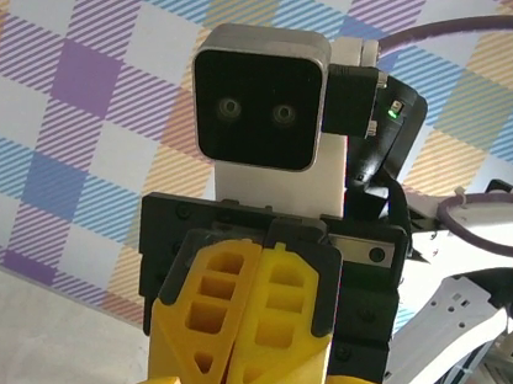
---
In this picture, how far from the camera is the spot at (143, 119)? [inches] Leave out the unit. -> 28
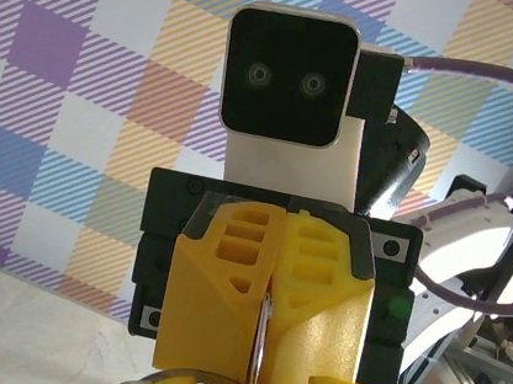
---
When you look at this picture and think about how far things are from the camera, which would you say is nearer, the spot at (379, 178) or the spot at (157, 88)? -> spot at (379, 178)
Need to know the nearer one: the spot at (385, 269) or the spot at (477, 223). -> spot at (385, 269)
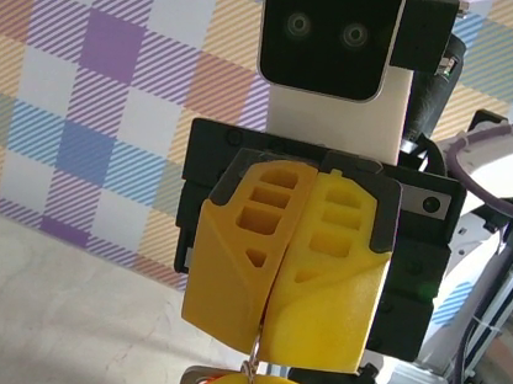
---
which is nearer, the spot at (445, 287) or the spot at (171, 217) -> spot at (445, 287)
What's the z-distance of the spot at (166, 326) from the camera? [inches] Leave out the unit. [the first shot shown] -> 5
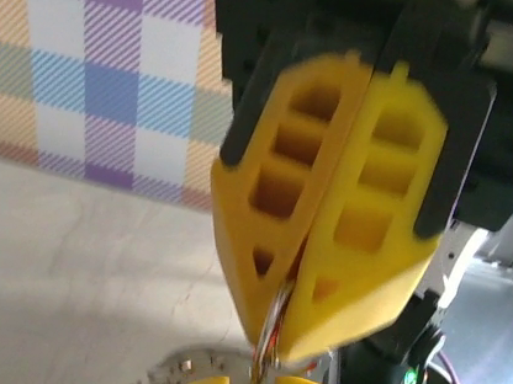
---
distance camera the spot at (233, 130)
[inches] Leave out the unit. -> 4
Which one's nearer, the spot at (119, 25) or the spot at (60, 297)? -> spot at (60, 297)
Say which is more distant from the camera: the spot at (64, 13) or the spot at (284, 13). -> spot at (64, 13)
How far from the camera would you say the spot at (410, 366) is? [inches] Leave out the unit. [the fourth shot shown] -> 17
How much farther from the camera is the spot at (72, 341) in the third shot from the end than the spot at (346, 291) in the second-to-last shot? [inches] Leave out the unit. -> 19
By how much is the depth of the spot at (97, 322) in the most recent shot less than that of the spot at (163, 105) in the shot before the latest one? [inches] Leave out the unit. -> 9
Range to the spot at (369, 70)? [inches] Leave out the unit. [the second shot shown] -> 6
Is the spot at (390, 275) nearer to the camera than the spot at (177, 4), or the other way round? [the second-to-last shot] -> spot at (390, 275)
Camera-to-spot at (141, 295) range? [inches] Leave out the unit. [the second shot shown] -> 7
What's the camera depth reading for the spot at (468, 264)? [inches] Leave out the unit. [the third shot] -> 19
